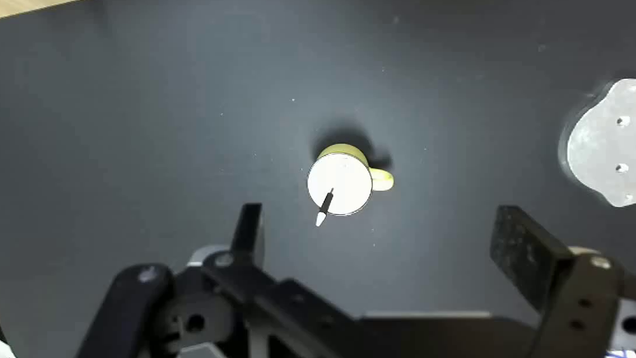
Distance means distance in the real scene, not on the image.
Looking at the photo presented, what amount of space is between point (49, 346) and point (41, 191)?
0.35m

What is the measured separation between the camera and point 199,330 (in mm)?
115

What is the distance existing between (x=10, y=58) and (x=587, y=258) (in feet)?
2.79

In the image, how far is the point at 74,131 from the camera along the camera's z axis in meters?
0.72

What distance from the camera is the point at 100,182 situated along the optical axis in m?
0.75

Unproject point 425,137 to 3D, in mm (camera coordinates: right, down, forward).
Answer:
(167, -65, 674)

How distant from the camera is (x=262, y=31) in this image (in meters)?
0.65

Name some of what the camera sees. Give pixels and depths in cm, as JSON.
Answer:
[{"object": "pen", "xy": [326, 208], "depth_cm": 62.2}, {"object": "cup", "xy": [347, 177], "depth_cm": 61.8}]

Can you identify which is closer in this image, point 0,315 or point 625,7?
point 625,7

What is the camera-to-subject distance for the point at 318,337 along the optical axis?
81 mm

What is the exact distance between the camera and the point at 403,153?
685 mm

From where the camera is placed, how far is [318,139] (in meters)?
0.69

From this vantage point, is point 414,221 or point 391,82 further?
point 414,221

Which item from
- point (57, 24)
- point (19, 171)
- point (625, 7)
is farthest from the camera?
point (19, 171)

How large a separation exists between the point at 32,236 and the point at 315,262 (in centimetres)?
54.2

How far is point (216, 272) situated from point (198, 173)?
64.3 centimetres

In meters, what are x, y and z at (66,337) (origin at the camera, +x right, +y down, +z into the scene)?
(-0.517, 0.325, 0.863)

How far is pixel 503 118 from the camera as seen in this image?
654 mm
